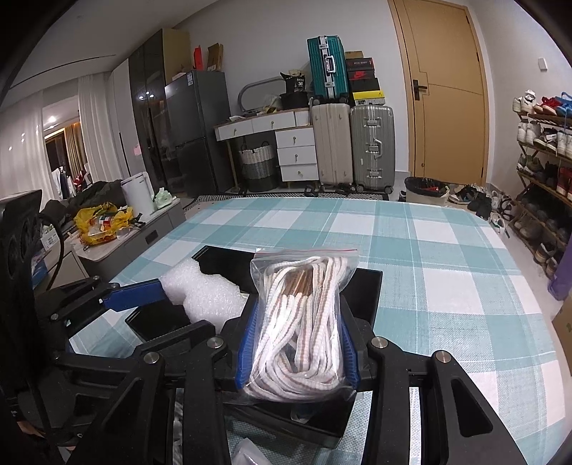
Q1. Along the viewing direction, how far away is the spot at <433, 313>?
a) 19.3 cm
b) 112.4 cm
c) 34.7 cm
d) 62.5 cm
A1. a)

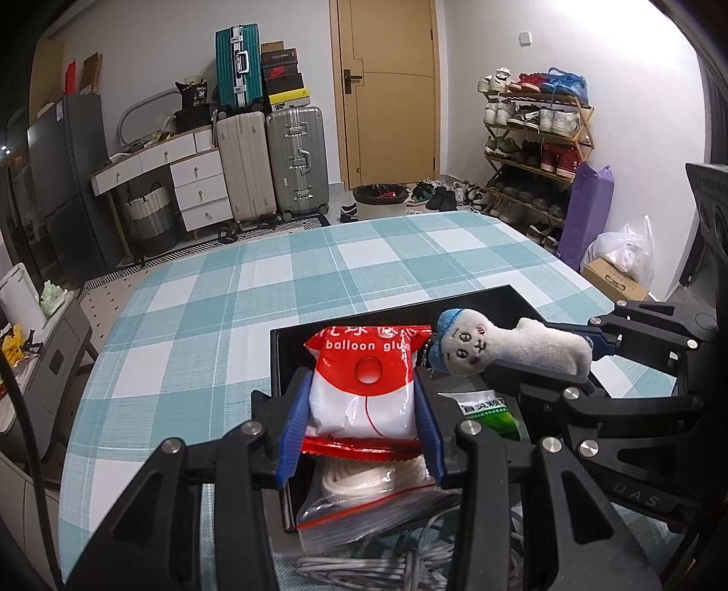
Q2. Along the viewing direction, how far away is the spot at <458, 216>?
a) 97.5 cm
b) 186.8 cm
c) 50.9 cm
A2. c)

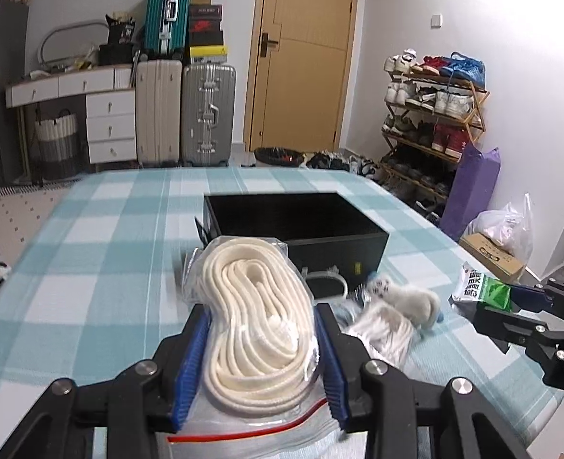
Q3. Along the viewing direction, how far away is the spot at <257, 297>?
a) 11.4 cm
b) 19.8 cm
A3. a)

